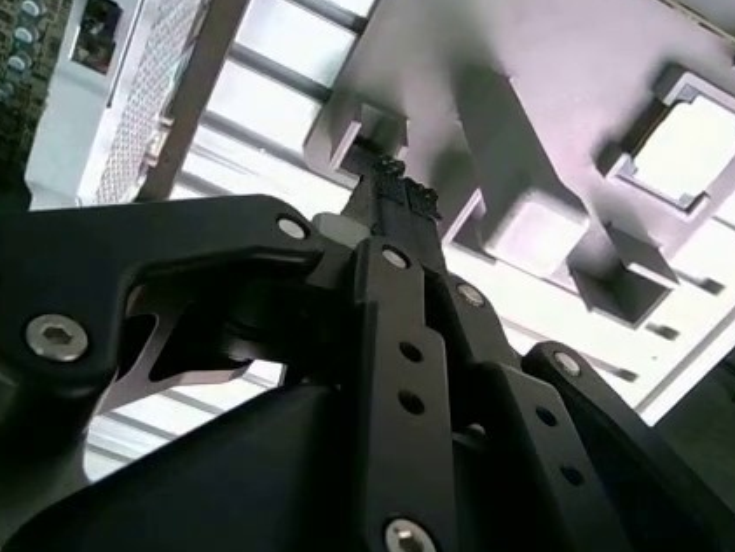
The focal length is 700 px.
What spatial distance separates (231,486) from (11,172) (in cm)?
34.1

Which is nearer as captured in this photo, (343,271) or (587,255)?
(343,271)

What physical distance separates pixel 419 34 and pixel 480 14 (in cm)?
3.0

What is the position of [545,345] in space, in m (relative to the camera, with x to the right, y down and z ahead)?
(0.031, 0.012, 0.122)

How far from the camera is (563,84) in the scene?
34.9 cm

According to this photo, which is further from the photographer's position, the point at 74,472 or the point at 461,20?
the point at 461,20

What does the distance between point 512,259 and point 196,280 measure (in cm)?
16.4

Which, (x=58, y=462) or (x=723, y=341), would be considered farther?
(x=723, y=341)

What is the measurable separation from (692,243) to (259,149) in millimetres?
255

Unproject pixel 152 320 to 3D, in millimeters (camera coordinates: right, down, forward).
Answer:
(-30, 6, 96)

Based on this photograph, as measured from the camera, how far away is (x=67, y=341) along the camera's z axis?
7.3 cm

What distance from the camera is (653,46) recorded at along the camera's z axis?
33.9 centimetres

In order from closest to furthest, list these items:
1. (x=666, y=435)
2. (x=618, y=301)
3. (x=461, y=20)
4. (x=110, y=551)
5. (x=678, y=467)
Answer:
(x=110, y=551), (x=678, y=467), (x=461, y=20), (x=618, y=301), (x=666, y=435)

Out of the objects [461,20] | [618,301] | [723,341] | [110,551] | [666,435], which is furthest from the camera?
[666,435]

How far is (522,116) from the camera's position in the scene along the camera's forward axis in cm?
29.4

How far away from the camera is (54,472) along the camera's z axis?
0.072 metres

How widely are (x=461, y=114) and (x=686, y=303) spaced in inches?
7.61

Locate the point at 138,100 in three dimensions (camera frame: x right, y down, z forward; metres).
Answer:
(-0.077, -0.059, 0.229)

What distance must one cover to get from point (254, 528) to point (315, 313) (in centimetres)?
4.6

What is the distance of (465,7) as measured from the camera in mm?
329

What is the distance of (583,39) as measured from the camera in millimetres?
337

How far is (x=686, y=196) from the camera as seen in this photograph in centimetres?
37.0

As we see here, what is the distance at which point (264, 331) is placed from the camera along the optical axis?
0.355 feet
